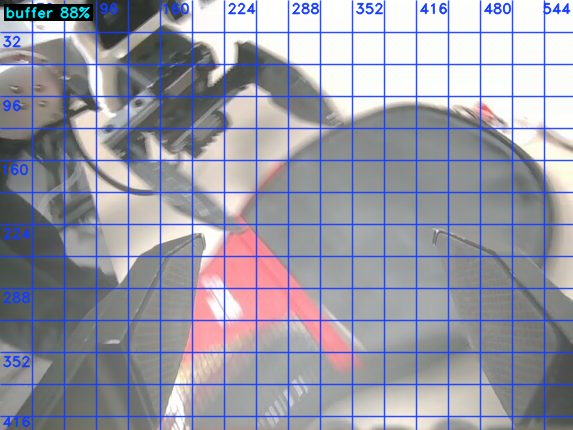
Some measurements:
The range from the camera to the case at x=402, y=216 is 8.5 inches.
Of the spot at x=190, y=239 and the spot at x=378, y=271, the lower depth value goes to the spot at x=190, y=239.
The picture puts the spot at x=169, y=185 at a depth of 6.8 inches.
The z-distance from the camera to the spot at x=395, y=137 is 9.9 inches.
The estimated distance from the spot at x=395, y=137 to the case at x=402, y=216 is 2.6 inches.
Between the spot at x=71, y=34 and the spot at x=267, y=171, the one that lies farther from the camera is the spot at x=267, y=171.
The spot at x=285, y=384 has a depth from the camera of 7.0 inches.
